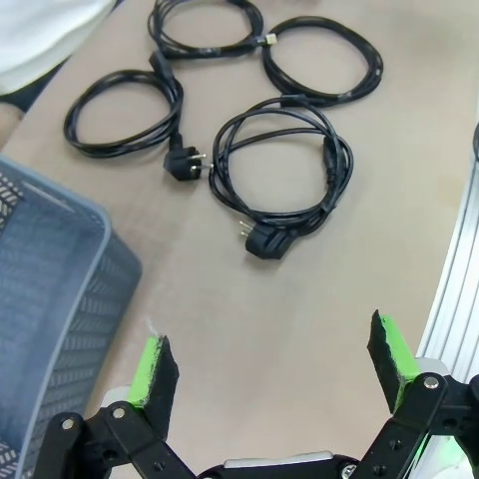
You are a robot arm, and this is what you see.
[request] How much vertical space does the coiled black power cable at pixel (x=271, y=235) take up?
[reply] 31 mm
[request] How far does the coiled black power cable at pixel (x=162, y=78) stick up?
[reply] 29 mm
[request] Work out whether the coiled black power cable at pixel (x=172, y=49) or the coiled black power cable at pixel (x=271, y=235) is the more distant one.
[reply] the coiled black power cable at pixel (x=172, y=49)
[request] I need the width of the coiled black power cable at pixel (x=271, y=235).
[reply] 149 mm
